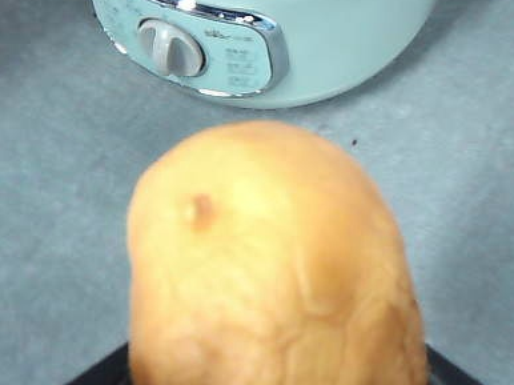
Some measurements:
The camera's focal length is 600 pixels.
Query: Which way would you flick the knob at (176, 55), left or right from the camera's view, to widen its gap to the potato at (280, 355)?
Result: left
Query: If the robot collected items in top-down order as shown in the photo, which of the knob at (176, 55) or the potato at (280, 355) would be collected earlier?
Result: the knob
Query: If the photo were cut vertically halfway between the knob at (176, 55) and the potato at (280, 355), would the knob at (176, 55) be on the right or left piece?
Result: left
